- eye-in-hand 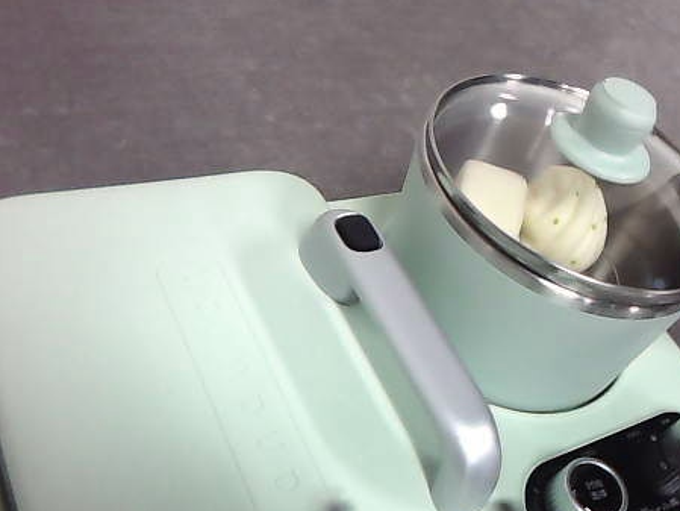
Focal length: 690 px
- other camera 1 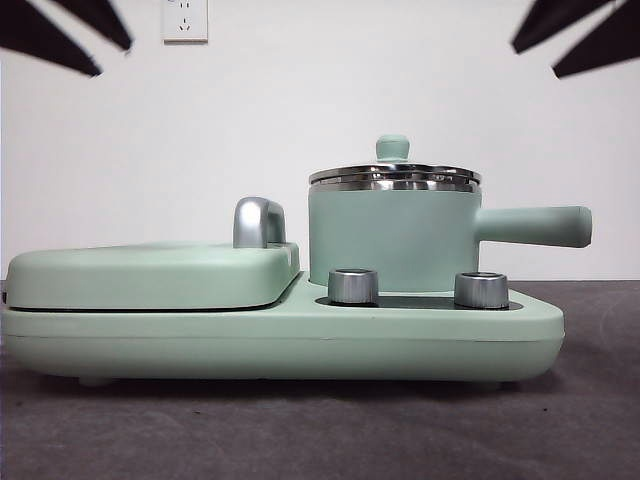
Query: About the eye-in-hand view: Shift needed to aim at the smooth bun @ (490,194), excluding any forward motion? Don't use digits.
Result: right three centimetres, then up three centimetres
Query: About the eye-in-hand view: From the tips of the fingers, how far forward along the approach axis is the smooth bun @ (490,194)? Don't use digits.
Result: twenty-two centimetres
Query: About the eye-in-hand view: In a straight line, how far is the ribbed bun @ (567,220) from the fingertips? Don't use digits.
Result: twenty-four centimetres
